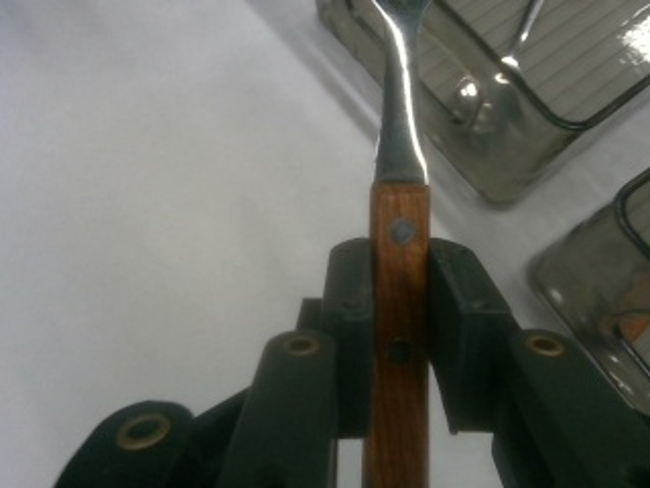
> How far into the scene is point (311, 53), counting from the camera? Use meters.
0.236 m
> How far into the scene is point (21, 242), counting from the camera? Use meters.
0.216 m
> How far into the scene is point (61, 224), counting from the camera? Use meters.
0.217 m
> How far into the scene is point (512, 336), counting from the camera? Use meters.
0.066 m
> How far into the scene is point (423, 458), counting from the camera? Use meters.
0.086 m
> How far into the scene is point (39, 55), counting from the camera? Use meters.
0.245 m
